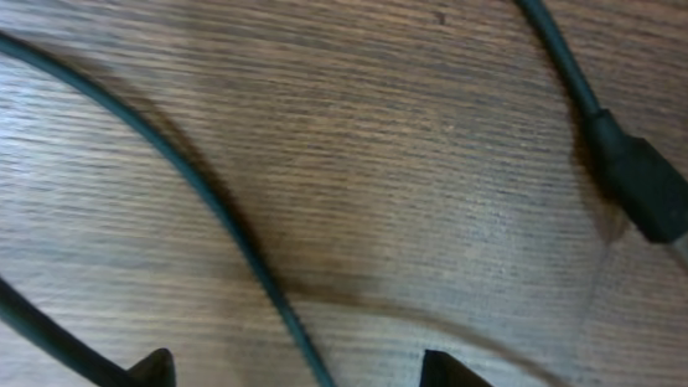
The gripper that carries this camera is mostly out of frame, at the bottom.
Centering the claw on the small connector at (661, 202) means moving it 0.094 m right and 0.032 m up.
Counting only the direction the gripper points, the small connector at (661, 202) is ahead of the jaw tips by 0.026 m.
